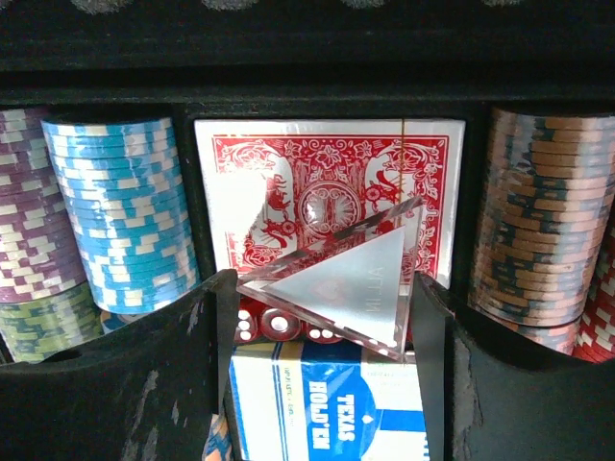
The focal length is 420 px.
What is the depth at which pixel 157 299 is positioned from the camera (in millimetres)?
152

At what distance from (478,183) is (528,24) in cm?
5.1

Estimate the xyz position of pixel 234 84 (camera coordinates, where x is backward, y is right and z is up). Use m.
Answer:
(-0.120, -0.020, 0.042)

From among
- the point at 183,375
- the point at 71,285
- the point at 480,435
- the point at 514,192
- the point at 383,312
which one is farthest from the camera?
the point at 71,285

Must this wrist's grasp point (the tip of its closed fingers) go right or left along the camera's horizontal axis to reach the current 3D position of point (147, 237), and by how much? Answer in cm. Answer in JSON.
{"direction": "left", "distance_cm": 6.1}

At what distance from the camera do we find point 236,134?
14.3 cm

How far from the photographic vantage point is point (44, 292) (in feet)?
0.530

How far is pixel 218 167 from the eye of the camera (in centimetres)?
14.9

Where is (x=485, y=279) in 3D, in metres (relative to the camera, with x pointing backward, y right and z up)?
(-0.137, 0.061, -0.017)

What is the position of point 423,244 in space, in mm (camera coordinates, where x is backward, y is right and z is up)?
(-149, 42, -5)

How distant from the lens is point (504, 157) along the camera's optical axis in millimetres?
120

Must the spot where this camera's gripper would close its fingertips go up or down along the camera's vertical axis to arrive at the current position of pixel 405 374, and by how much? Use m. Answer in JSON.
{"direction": "down", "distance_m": 0.042}

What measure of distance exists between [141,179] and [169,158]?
0.040 feet

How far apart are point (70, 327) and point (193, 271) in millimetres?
54

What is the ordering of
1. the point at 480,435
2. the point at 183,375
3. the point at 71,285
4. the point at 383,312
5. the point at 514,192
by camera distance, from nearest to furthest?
1. the point at 480,435
2. the point at 183,375
3. the point at 514,192
4. the point at 383,312
5. the point at 71,285

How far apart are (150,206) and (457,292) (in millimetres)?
114

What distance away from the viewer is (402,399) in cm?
17.7

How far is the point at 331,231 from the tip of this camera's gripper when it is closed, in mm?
18

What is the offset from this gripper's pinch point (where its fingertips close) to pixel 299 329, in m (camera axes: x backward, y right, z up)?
(-0.024, -0.011, -0.023)

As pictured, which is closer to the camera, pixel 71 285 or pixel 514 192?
pixel 514 192

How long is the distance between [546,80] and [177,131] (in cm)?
11.6

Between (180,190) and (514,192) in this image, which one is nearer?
(514,192)

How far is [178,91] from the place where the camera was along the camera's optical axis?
12.4 centimetres

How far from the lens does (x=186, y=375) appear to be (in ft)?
0.322

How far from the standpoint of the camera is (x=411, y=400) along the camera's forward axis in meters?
0.176

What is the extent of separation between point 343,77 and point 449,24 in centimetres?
3.1

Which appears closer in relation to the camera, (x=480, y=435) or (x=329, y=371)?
(x=480, y=435)
